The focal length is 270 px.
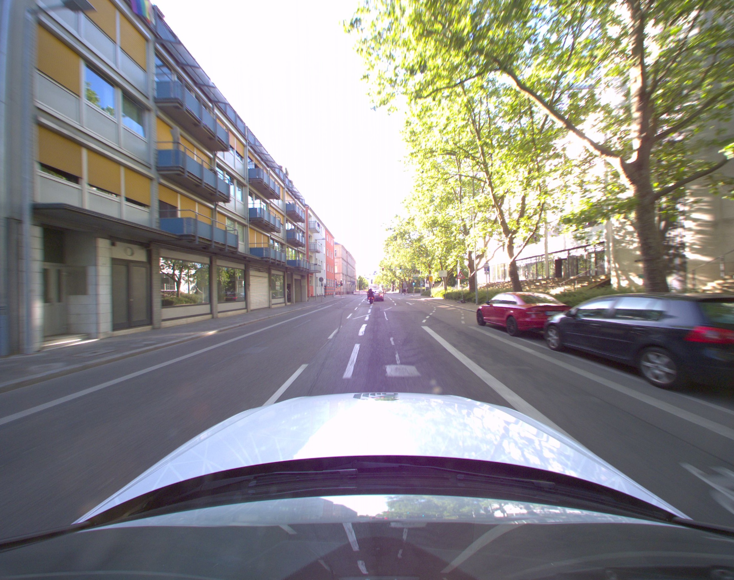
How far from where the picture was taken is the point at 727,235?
13.3 meters

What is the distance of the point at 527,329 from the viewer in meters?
8.27

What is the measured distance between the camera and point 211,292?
49.1 ft

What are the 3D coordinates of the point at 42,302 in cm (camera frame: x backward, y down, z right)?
(-732, 36, -877)

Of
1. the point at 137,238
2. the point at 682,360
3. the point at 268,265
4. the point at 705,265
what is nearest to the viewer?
the point at 682,360

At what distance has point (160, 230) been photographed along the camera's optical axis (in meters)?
11.2

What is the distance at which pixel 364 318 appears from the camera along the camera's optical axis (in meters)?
14.5

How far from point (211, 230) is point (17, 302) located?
262 inches

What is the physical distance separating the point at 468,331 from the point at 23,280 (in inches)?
499

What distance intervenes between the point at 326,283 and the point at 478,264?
30758mm

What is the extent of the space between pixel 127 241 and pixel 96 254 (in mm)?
1296

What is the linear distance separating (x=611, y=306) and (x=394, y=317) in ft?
32.6

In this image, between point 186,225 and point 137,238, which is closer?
point 137,238

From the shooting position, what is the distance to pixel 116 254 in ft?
31.3

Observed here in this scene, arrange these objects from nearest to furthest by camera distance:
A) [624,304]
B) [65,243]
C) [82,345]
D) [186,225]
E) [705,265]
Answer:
1. [624,304]
2. [82,345]
3. [65,243]
4. [186,225]
5. [705,265]

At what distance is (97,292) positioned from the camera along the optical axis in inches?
347

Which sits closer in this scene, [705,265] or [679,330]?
[679,330]

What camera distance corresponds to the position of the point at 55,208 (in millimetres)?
7056

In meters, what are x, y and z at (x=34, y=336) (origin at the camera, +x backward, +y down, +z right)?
(-6.84, 1.18, -8.43)

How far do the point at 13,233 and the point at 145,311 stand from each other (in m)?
4.58

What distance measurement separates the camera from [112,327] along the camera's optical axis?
924 cm

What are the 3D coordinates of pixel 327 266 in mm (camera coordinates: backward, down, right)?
(-50492, -3879, -8182)
